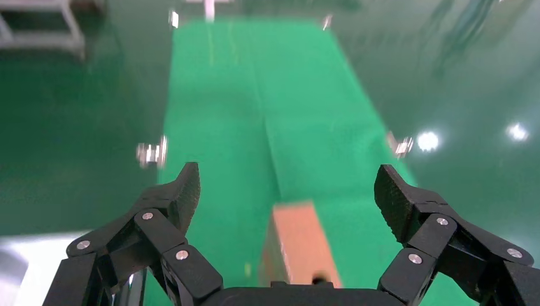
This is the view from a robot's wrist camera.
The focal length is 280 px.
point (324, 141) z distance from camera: 715 mm
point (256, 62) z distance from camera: 912 mm
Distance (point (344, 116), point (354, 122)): 31 mm
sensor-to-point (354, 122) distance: 753 mm
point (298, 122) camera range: 754 mm
